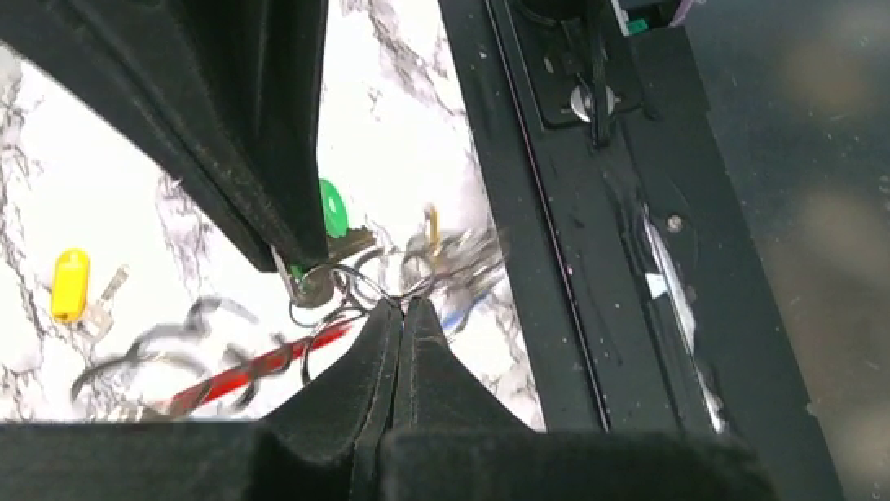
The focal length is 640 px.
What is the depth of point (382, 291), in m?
0.411
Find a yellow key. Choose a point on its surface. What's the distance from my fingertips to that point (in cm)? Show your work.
Where the fingertips would meet: at (407, 313), depth ≈ 14.9 cm
Yellow key: at (69, 286), depth ≈ 41.0 cm
Forward = object depth - fingertip depth = 41.0 - 14.9 = 26.1 cm
Right of the fingertips ≈ -23.0 cm
Down from the fingertips ≈ 1.6 cm
Total distance = √(forward² + right² + down²) = √(26.1² + (-23.0)² + 1.6²) = 34.8 cm
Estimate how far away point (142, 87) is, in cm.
12.5
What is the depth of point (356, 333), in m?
0.406
